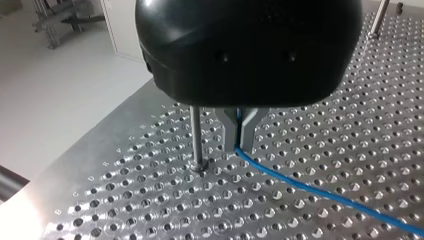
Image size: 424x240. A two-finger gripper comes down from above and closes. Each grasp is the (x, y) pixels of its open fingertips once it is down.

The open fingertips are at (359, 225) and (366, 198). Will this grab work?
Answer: No

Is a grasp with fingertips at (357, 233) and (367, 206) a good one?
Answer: No

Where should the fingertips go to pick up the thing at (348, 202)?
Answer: [[301, 202], [308, 178]]

